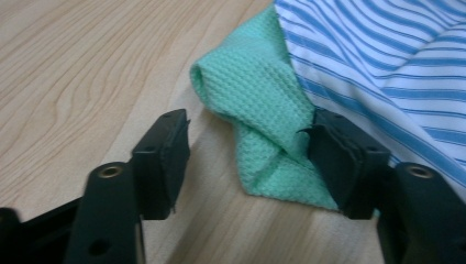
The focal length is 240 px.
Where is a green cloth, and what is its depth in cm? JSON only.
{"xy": [243, 79], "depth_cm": 9.1}
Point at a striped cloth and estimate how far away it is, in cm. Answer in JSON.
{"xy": [377, 50], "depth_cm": 12.4}
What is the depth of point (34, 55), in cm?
13.4
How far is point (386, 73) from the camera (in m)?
0.116
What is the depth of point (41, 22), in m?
0.146
